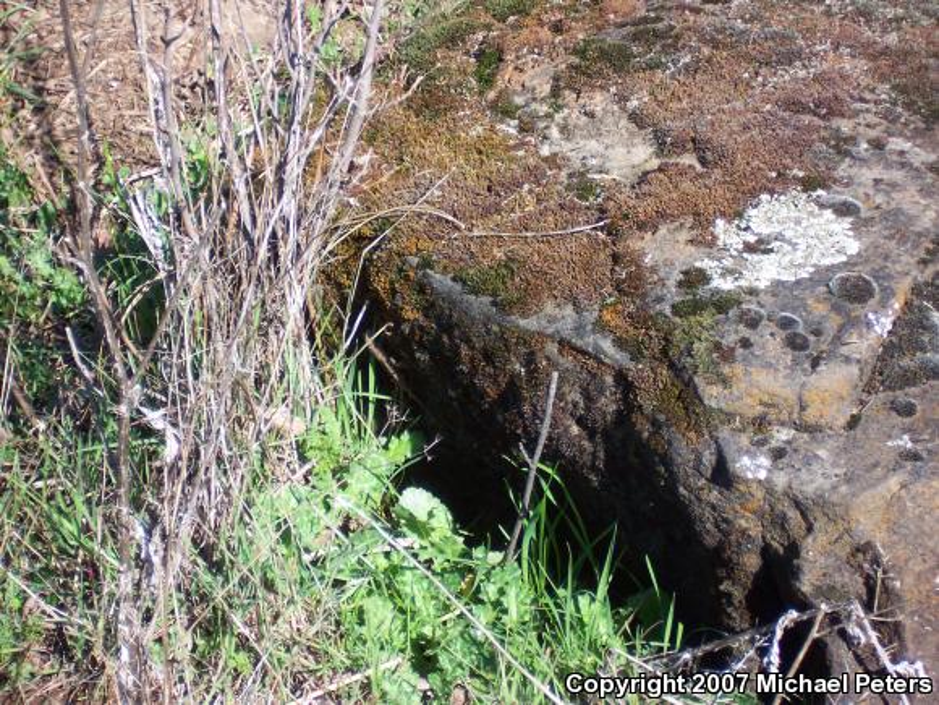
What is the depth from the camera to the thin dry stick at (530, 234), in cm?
267.6
